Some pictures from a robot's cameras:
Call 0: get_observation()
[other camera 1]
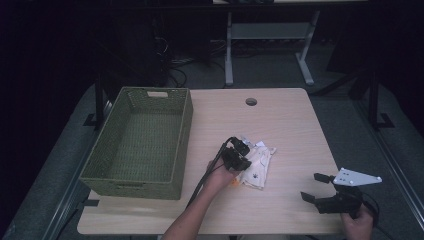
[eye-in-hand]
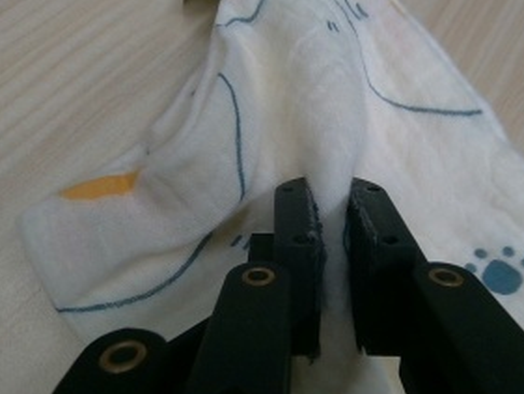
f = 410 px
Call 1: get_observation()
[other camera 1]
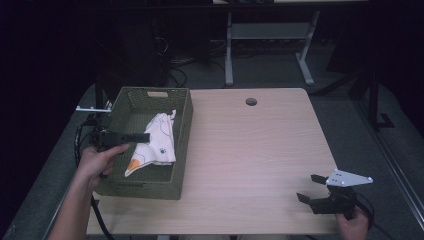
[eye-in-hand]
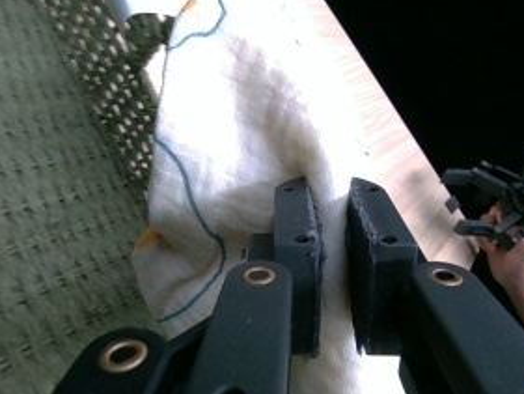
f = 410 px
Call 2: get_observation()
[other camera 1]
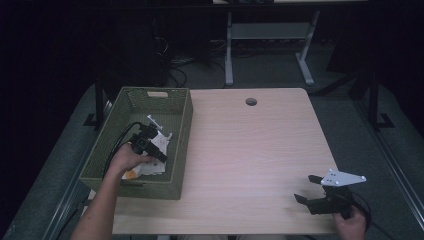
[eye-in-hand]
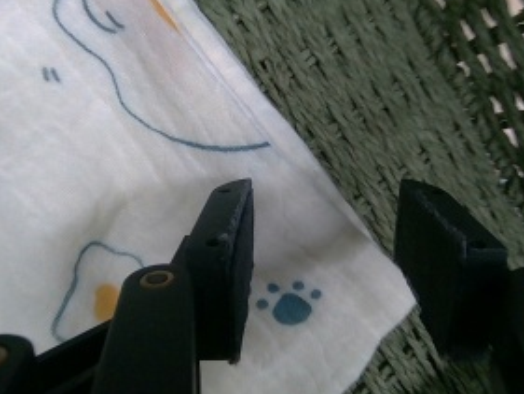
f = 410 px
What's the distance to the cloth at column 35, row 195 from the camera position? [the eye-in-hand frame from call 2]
About 12.0 cm.
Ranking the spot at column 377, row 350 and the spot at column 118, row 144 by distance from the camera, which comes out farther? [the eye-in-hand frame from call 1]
The spot at column 118, row 144.
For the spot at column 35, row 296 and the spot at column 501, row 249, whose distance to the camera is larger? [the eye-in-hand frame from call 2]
The spot at column 35, row 296.
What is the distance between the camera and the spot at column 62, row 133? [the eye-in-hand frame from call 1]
About 27.3 cm.
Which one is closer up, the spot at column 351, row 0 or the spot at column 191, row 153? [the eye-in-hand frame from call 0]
The spot at column 191, row 153.
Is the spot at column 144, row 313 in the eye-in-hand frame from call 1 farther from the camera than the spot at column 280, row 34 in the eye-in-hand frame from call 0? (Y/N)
Y.
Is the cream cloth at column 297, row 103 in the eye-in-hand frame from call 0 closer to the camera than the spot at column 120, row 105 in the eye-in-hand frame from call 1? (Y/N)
Y.
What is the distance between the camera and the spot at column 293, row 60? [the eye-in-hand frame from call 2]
About 12.9 cm.
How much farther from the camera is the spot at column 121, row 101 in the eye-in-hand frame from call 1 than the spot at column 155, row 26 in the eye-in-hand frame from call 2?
14.5 cm.
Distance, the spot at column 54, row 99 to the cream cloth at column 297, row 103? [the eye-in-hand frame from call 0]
About 7.9 cm.
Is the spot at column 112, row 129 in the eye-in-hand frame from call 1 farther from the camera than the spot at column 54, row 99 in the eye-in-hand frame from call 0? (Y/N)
Y.
